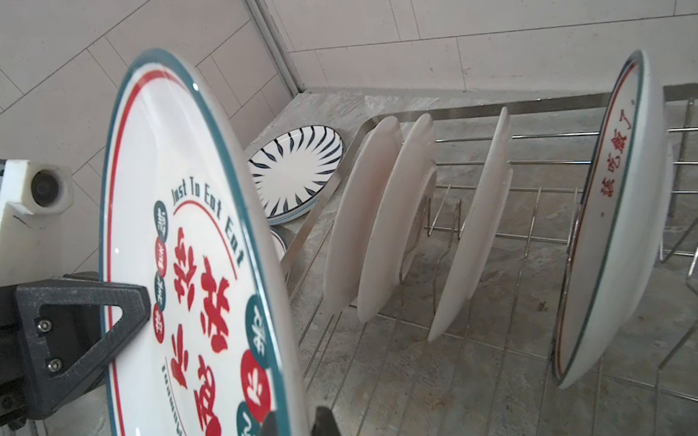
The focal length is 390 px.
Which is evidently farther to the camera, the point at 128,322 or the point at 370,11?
the point at 370,11

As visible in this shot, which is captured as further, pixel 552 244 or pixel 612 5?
pixel 612 5

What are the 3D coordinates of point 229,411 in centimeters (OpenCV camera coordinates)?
(-4.0, 5.9, 12.5)

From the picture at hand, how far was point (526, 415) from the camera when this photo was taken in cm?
33.0

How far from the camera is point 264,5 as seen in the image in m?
0.79

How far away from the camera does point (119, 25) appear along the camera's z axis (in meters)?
0.62

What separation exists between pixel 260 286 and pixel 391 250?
0.803ft

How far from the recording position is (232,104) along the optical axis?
32.04 inches

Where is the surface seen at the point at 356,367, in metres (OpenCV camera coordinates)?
(0.003, 0.139, 0.400)

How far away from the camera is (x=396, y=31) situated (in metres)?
0.66

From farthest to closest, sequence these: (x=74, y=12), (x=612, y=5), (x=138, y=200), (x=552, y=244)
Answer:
(x=74, y=12), (x=612, y=5), (x=552, y=244), (x=138, y=200)

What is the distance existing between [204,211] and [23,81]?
64.7 centimetres

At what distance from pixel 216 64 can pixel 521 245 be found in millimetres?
644

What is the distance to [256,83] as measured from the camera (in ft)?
2.77

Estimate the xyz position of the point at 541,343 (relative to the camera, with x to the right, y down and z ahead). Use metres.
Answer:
(0.156, 0.097, 0.360)

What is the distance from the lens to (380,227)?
0.28 m

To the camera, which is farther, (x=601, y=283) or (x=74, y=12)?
(x=74, y=12)

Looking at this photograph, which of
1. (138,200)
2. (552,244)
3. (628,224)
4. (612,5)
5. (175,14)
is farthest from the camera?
(175,14)

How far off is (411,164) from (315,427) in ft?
0.77

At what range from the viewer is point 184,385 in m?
0.16

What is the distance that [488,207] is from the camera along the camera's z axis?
0.863 ft

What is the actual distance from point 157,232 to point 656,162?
9.15 inches

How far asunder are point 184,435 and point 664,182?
25.1cm
